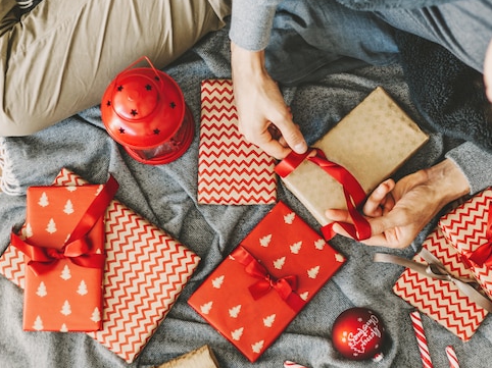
Quick question, how long is the wrapped present with red bow @ [265, 281], in cm?

Roughly 18.6 centimetres

Grasp planning: width of the red lantern @ [147, 114], in cm?

Roughly 10.6 centimetres

How wide should I open the fingers to get around the zigzag patterned gift box @ [128, 275], in cm?

Roughly 16.9 centimetres

Before the grasp: does the wrapped present with red bow @ [265, 281] fit within a 9 centimetres grip aperture? Reply YES or NO.

NO

